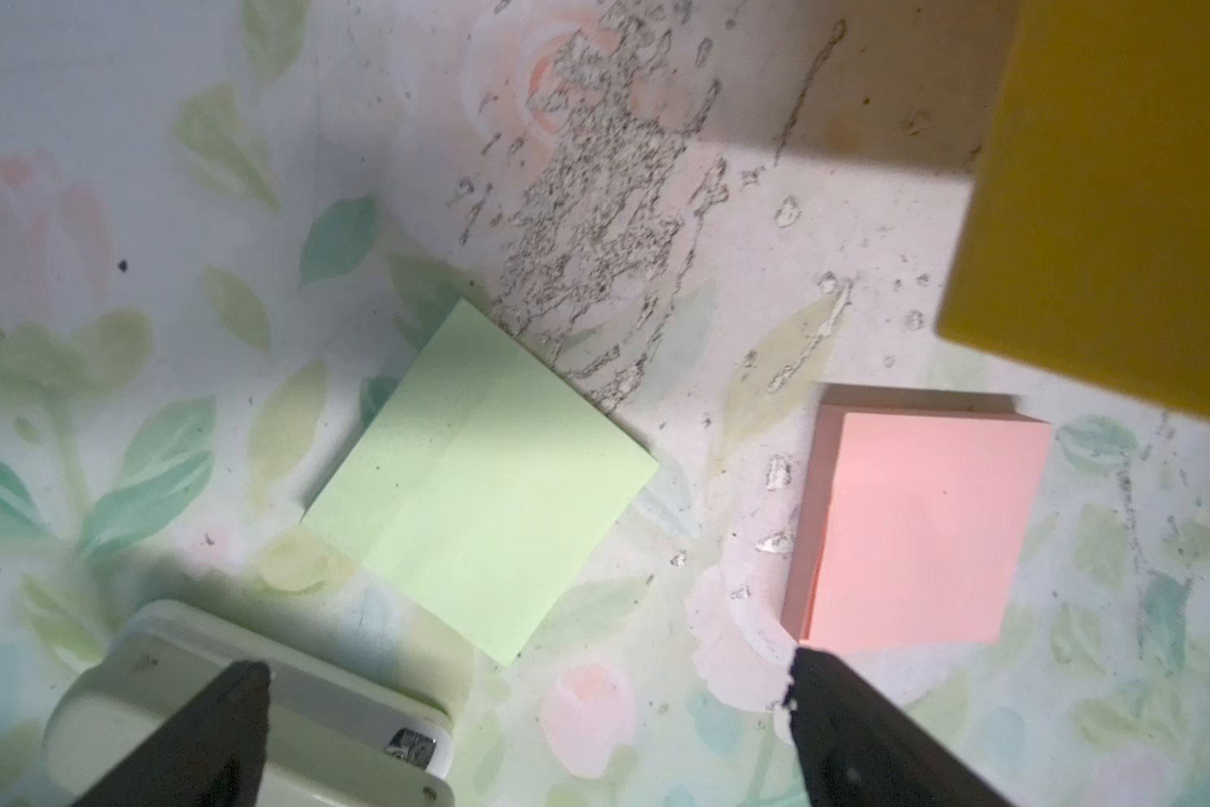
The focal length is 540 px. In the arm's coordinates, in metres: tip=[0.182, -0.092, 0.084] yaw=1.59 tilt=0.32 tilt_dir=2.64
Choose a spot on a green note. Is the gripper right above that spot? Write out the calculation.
Green note: pixel (490, 477)
Where the gripper would land: (491, 490)
Gap right in the image ≈ 0.000 m
Gap up in the image ≈ 0.003 m
Image right, in the arm's axes = (cos(yaw), sin(yaw)) = (cos(1.59), sin(1.59)) = (-0.019, 1.000)
Image up, in the arm's axes = (-sin(yaw), cos(yaw)) = (-1.000, -0.019)
Move = gap right × image right + gap up × image up = 0.000 × (-0.019, 1.000) + 0.003 × (-1.000, -0.019) = (-0.003, 0.000) m
Goal = tip + move = (0.182, -0.092) + (-0.003, 0.000) = (0.179, -0.092) m
Length of the move = √((-0.003)² + 0.000²) = 0.003 m
Lined up (within 0.02 m)? 0.003 < 0.02, so yes
